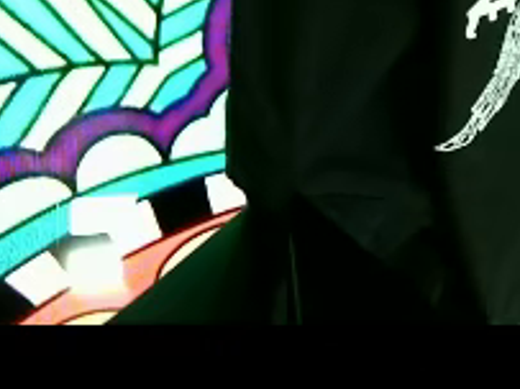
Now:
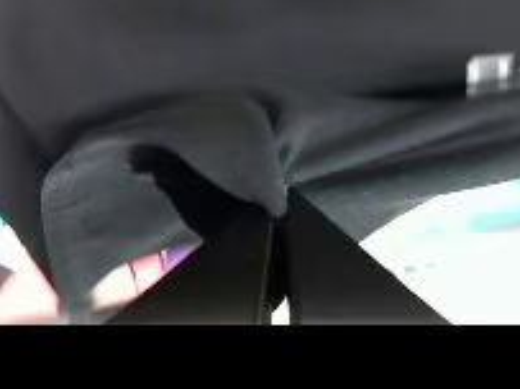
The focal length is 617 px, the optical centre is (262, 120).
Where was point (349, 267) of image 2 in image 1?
on the gripper
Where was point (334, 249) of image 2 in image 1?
on the gripper
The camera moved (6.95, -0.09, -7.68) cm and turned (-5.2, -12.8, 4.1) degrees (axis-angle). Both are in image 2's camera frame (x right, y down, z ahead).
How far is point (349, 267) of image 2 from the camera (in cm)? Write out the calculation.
Same point in image 1: it moves with the camera, so can't triangulate
Estimated depth ≈ 12.3 cm
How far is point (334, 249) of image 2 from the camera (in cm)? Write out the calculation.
Same point in image 1: it moves with the camera, so can't triangulate
Estimated depth ≈ 13.1 cm
